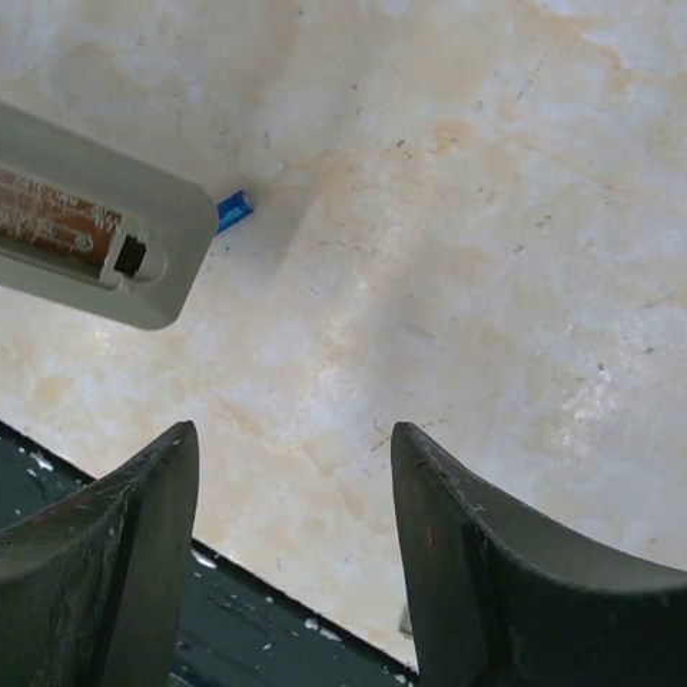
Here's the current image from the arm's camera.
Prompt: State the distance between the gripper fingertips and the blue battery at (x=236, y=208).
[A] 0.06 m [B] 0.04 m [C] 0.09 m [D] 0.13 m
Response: D

